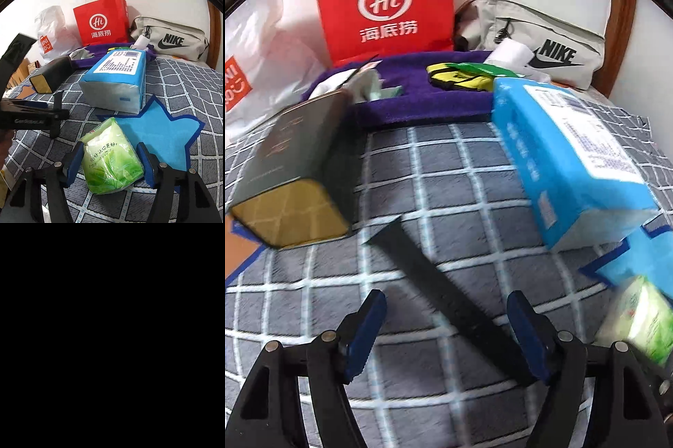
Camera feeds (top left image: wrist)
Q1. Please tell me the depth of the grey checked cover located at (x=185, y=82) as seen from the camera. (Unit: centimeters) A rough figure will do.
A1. 19cm

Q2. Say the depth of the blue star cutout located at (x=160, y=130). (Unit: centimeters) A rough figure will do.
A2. 13cm

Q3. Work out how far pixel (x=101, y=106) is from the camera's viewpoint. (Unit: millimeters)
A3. 173mm

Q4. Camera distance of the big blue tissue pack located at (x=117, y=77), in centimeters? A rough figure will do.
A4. 13cm

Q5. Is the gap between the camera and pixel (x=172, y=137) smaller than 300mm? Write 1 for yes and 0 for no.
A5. 1

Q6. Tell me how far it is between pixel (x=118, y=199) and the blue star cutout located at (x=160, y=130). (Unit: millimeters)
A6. 101mm

